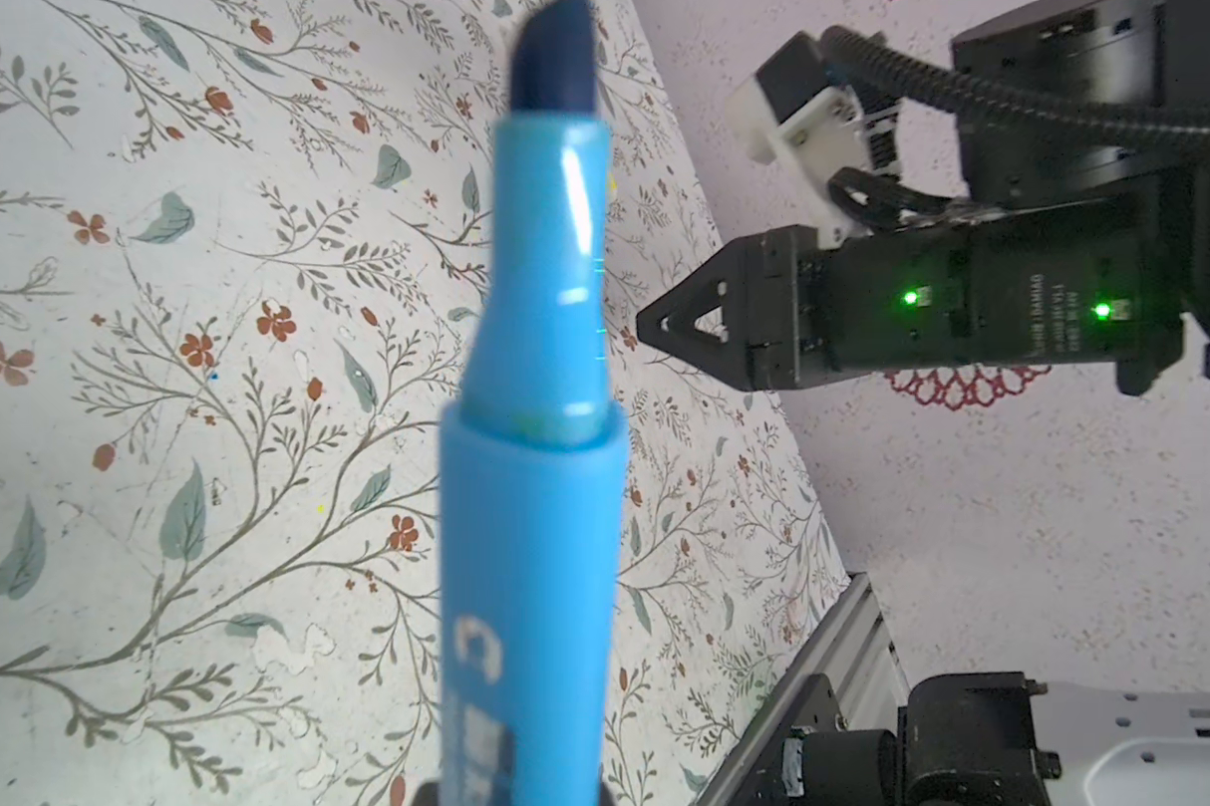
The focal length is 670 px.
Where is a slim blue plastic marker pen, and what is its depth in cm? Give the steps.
Position in the image: (536, 424)
Edges: (441, 512), (620, 516)
Size in pixels = √((620 − 441)² + (516 − 512)²) = 179 px
Physical size ≈ 1.4 cm
Depth = focal length × physical size ÷ size in pixels = 670 × 1.4 ÷ 179 = 5.2 cm
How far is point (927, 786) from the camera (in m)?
0.360
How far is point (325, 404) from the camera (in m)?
0.275
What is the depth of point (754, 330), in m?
0.303
